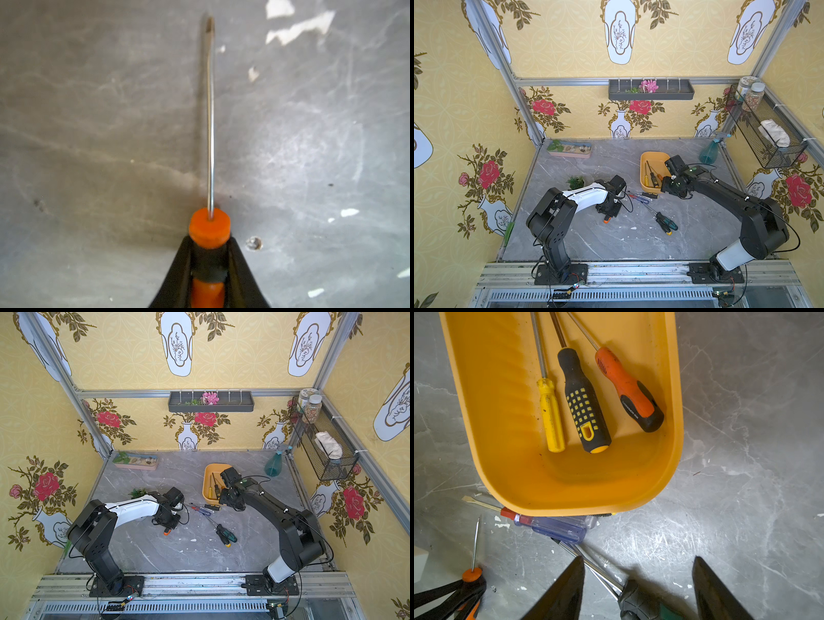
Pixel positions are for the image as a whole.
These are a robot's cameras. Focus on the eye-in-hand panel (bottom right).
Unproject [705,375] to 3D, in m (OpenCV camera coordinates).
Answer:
(0.080, -0.078, 0.154)

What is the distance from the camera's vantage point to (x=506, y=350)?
6.99 inches

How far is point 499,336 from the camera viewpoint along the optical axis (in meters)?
0.173

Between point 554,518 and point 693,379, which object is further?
point 554,518

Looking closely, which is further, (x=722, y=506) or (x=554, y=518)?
(x=554, y=518)

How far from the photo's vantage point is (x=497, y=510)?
9.37 inches

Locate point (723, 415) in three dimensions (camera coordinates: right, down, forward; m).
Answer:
(0.098, -0.044, 0.155)

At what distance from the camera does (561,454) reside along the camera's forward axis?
203 millimetres

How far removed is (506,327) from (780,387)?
262mm

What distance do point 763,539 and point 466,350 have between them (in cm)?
30.6

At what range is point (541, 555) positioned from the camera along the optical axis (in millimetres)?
234

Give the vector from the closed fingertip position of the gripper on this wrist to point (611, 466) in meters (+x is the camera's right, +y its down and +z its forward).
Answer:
(-0.015, -0.051, 0.091)

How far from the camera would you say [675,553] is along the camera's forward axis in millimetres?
186

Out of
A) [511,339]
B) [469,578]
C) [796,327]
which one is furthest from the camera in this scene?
[469,578]

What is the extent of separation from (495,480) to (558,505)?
0.191 ft

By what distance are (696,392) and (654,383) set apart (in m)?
0.041

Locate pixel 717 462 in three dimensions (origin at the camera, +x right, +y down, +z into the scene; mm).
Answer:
(97, -3, 162)

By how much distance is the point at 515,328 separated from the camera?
0.616 ft

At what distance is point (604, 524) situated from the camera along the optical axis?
20.4cm

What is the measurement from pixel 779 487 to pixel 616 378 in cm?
17.8

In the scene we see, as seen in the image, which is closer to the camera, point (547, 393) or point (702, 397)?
point (702, 397)

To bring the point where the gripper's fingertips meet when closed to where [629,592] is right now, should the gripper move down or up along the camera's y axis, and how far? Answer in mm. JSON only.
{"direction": "down", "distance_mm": 74}

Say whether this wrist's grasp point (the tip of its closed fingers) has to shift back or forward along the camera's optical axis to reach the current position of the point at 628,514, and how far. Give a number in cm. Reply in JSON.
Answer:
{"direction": "forward", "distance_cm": 10.0}

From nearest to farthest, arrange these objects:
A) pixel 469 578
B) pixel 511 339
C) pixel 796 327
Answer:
pixel 796 327
pixel 511 339
pixel 469 578

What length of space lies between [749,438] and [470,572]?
378mm

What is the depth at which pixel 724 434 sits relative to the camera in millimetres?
157

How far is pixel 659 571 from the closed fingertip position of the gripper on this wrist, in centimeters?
12.2
